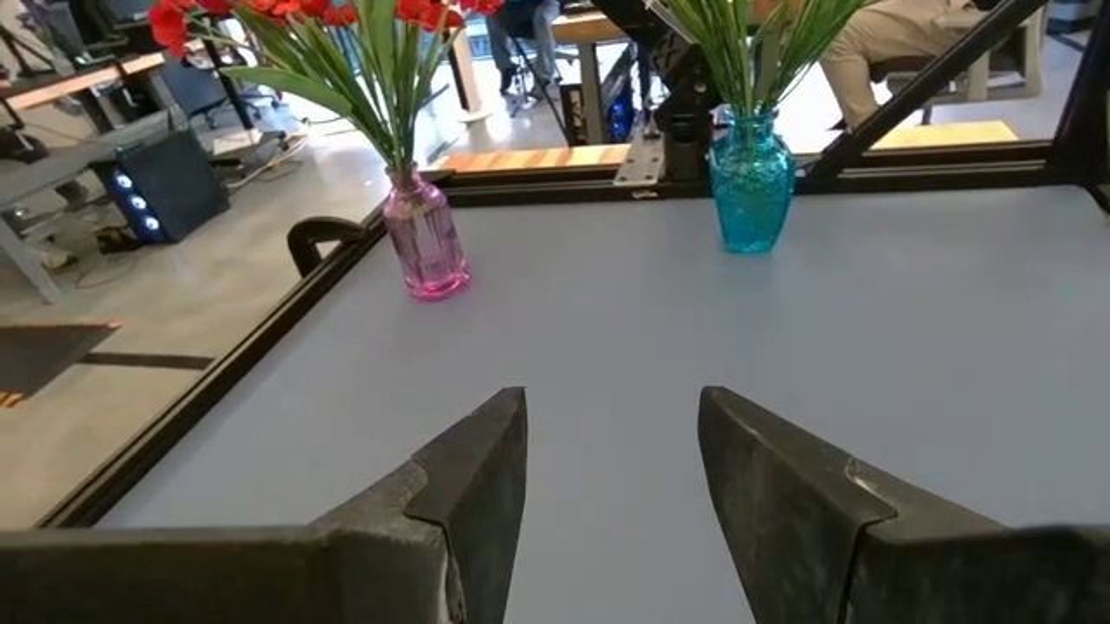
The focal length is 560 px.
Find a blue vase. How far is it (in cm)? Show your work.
Location: (750, 155)
Opposite edges: (751, 117), (751, 252)
Span in pixels = 252 - 117 = 135 px
Physical span ≈ 12.0 cm
Distance = focal length * physical span / span in pixels = 560 * 12.0 / 135 = 49.8 cm
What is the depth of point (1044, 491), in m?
0.29
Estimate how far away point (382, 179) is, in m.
3.40
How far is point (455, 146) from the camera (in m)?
3.45
